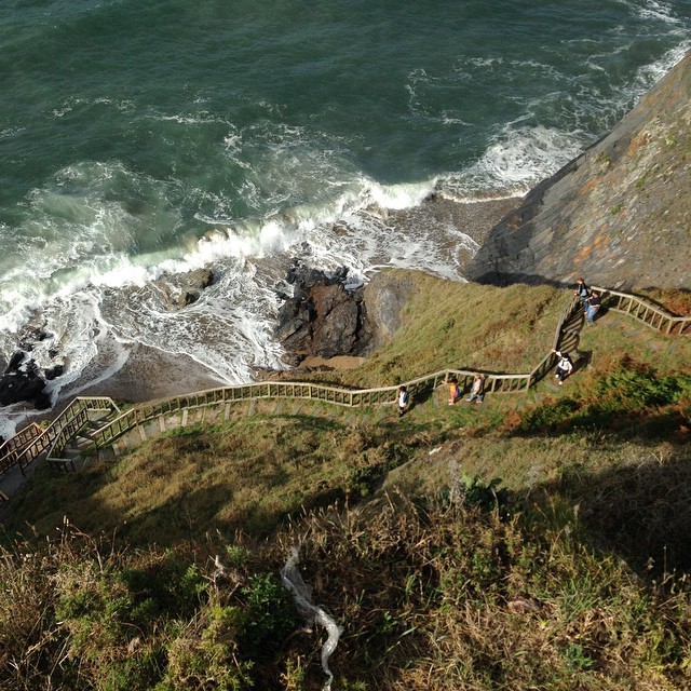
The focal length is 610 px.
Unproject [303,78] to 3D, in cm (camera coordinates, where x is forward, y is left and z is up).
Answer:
(5559, 378, 2432)

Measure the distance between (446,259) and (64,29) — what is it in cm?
4688

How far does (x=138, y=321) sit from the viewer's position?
3747 cm

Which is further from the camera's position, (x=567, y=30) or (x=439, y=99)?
(x=567, y=30)

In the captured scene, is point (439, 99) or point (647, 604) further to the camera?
point (439, 99)

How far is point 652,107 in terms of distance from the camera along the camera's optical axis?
30234 mm

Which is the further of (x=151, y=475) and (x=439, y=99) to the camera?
(x=439, y=99)

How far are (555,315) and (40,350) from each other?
28458 mm

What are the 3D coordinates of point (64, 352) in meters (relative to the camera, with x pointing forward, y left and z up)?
(35.34, 16.28, -0.41)

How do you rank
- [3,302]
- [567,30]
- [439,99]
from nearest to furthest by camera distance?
1. [3,302]
2. [439,99]
3. [567,30]

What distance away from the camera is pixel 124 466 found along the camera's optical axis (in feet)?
74.6

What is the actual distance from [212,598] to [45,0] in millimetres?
73977

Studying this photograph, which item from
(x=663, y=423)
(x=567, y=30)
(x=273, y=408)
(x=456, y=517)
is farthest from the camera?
(x=567, y=30)

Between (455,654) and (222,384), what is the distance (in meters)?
25.3

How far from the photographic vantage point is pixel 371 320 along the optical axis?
33594 mm

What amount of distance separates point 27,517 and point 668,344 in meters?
23.3

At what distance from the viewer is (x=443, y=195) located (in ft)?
149

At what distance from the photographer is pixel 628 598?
8.66m

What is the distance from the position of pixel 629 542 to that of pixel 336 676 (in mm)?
5656

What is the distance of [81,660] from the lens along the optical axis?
8891mm

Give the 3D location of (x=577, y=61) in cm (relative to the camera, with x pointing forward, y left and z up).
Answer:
(5878, -2229, 2738)

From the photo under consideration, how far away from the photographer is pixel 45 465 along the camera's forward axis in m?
25.5

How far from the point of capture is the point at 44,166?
46.4m
